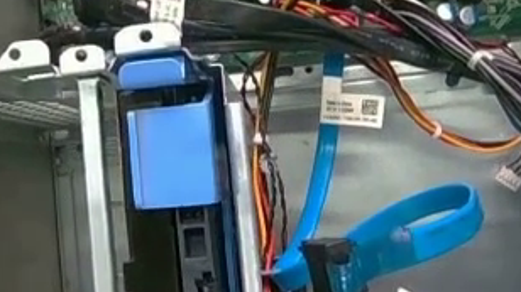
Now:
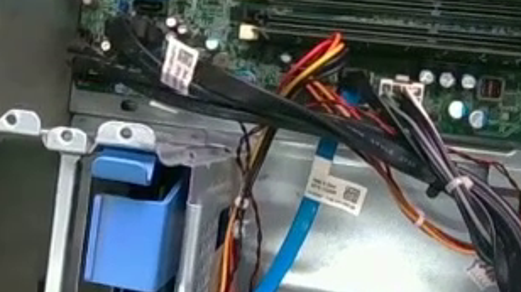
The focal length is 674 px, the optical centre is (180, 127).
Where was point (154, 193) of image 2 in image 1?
[189, 97]
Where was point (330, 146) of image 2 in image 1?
[337, 60]
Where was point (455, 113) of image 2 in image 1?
[445, 15]
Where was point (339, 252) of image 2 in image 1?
[361, 190]
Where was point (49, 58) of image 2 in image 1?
hidden
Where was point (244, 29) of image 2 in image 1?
out of view
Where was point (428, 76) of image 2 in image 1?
out of view
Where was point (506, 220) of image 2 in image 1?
out of view
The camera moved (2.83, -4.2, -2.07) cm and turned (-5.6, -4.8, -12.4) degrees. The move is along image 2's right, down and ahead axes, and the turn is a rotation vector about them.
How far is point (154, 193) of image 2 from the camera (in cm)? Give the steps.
In image 1: (189, 97)
Lens distortion: small
With the camera's turn undone = (189, 97) rotated by (5.6, 4.8, 12.4) degrees = (259, 39)
Parallax in y = 39 - 193 = -154 px
Pixels from centre = 39 - 127 = -88 px
Depth = (focal length · move down - pixels from centre · move ahead) / parallax = (674 · (-4.2) - (-88) · (-2.07)) / (-154) = (-2830.8 - 182.16) / (-154) = -3012.96 / (-154) = 19.6 cm
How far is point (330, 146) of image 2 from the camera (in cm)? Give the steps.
In image 1: (337, 60)
Lens distortion: small
With the camera's turn undone = (337, 60) rotated by (5.6, 4.8, 12.4) degrees = (418, 34)
Parallax in y = 34 - 146 = -112 px
Pixels from centre = 34 - 127 = -93 px
Depth = (focal length · move down - pixels from centre · move ahead) / parallax = (674 · (-4.2) - (-93) · (-2.07)) / (-112) = (-2830.8 - 192.51) / (-112) = -3023.31 / (-112) = 27.0 cm
